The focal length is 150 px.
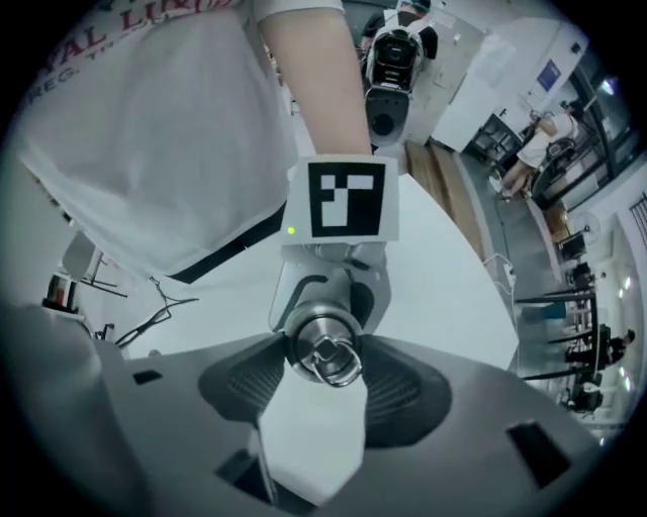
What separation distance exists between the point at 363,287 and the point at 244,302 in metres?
0.194

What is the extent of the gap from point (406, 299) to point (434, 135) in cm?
245.7

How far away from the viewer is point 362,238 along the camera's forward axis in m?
0.111

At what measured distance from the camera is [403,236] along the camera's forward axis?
28.9cm

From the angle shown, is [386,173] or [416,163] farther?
[416,163]

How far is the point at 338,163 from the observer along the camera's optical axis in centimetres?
8.8

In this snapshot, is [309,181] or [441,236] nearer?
[309,181]

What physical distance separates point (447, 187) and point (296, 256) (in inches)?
70.67

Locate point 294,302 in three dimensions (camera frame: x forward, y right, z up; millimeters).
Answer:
(155, -33, -46)

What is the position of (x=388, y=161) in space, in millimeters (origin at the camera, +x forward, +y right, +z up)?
(89, 43, 67)

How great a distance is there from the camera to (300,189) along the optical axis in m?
0.095

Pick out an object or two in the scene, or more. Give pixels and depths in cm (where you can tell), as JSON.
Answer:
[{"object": "lid", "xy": [321, 345], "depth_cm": 8.8}, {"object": "forearm", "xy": [313, 81]}, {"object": "small wire ring", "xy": [339, 365]}]

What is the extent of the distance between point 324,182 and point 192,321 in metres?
0.306

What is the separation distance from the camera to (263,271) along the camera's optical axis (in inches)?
9.79

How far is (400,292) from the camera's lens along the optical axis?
250mm

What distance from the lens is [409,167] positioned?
1.436 m

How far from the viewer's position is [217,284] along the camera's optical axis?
0.234 m

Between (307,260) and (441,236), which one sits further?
(441,236)
